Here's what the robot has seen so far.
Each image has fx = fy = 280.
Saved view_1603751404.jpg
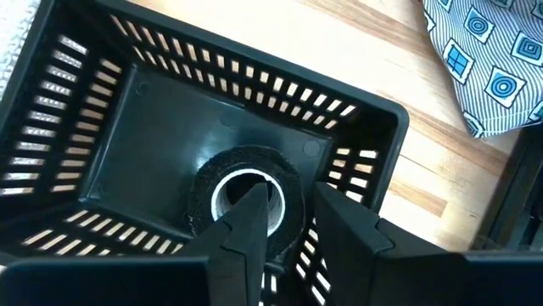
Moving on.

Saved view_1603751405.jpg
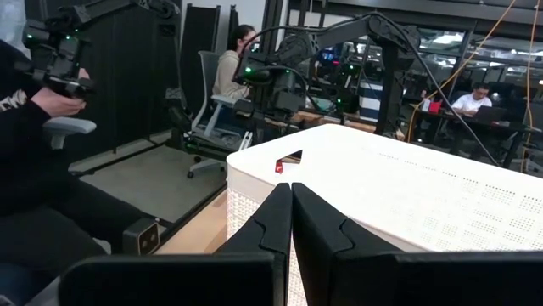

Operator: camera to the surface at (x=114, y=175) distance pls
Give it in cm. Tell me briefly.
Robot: Depth: 243.4 cm.
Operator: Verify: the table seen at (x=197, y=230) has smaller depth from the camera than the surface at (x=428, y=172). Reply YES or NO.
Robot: NO
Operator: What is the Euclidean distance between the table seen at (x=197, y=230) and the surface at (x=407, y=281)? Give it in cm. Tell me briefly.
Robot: Roughly 50.0 cm in a straight line.
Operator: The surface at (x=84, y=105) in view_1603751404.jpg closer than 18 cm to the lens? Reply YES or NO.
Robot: YES
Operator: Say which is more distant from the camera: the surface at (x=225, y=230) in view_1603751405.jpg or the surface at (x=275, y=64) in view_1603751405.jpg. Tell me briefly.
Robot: The more distant is the surface at (x=275, y=64) in view_1603751405.jpg.
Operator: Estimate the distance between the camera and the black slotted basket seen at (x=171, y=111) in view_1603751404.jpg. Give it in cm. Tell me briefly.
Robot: Approximately 16.6 cm.
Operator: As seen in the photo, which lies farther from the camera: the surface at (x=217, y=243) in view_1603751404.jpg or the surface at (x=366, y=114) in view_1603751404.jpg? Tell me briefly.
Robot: The surface at (x=366, y=114) in view_1603751404.jpg sits farther back.
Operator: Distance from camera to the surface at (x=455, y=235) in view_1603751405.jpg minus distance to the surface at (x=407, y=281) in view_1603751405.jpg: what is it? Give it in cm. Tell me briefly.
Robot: About 34.1 cm.
